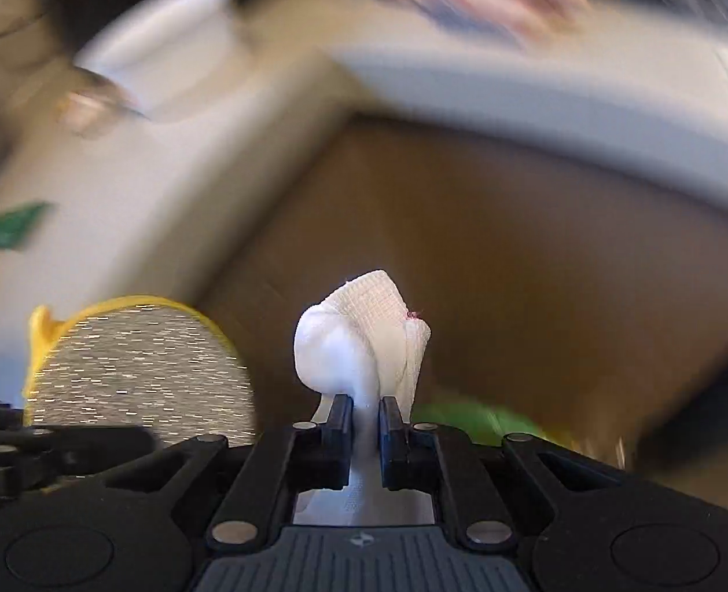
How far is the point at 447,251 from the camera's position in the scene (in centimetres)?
44.6

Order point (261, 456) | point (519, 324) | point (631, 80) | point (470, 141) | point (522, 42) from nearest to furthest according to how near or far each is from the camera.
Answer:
point (261, 456), point (631, 80), point (522, 42), point (470, 141), point (519, 324)

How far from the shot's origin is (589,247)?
31.8 cm

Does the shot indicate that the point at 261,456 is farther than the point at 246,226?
No

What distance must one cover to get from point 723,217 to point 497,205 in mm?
188

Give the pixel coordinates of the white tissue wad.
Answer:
(365, 329)

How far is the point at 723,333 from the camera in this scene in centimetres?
28.5

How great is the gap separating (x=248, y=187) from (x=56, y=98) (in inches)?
23.06

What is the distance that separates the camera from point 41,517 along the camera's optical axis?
0.048 metres

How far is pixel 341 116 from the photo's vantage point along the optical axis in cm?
32.0

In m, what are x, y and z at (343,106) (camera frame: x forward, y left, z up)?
(0.316, 0.016, 0.149)

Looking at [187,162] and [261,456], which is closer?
[261,456]

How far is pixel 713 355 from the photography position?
0.315 meters

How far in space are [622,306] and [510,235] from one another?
0.127 m

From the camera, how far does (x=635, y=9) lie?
0.249m

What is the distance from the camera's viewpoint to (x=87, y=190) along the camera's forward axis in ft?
0.964

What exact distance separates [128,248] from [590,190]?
31.1 centimetres

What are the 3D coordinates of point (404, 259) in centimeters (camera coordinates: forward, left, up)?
(48.5, -4.6, 4.2)
